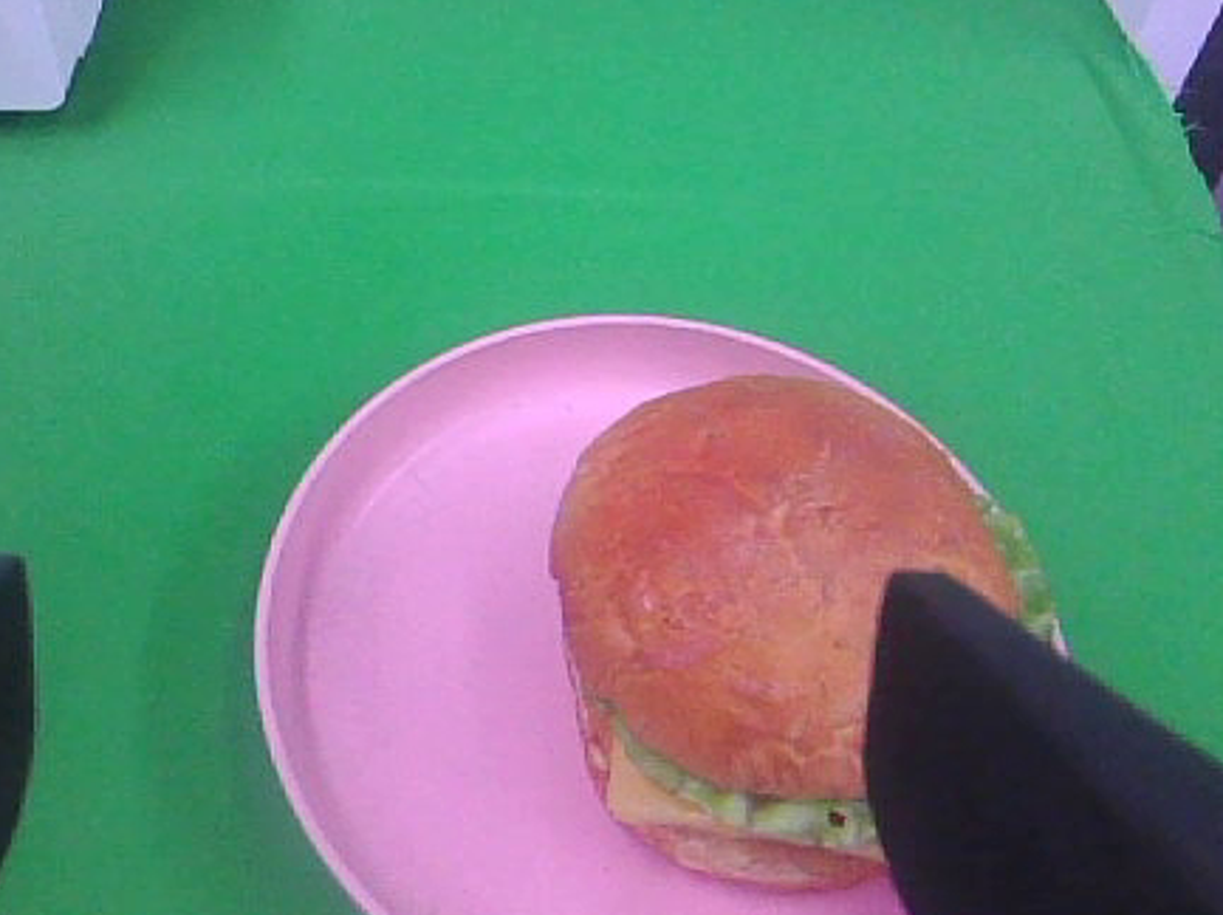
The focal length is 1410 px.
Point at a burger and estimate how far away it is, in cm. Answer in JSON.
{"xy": [758, 591], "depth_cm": 29.5}
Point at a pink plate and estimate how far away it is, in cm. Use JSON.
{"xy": [394, 645], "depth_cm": 38.1}
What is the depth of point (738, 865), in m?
0.33
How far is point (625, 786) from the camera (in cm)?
32.5
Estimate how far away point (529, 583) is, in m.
0.40
